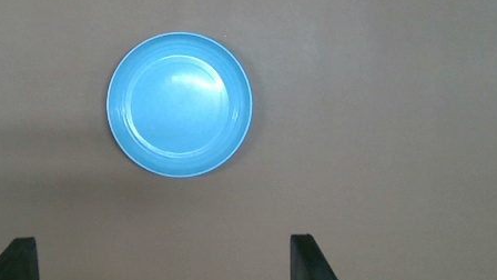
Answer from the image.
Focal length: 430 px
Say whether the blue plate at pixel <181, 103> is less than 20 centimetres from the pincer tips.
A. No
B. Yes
A

